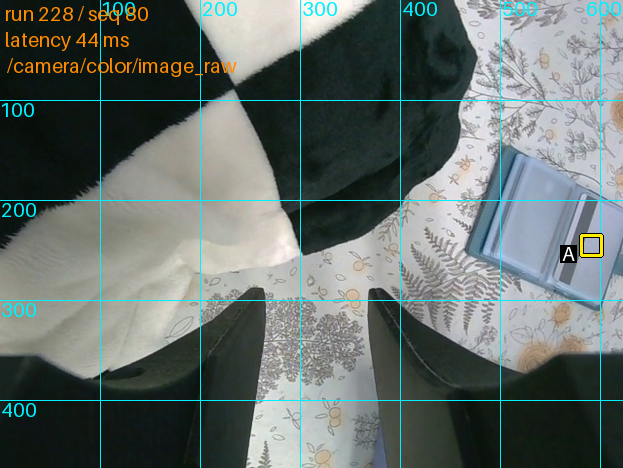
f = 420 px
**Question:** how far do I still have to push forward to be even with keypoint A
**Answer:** 165 mm

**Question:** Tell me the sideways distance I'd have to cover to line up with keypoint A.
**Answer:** 253 mm right

